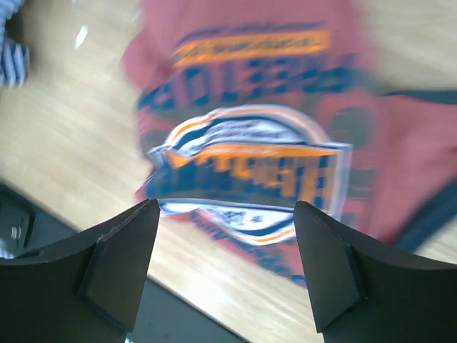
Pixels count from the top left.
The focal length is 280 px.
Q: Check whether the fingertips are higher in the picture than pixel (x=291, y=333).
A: yes
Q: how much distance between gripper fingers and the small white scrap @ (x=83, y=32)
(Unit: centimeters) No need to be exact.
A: 26
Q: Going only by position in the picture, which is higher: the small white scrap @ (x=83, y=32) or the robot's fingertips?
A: the small white scrap @ (x=83, y=32)
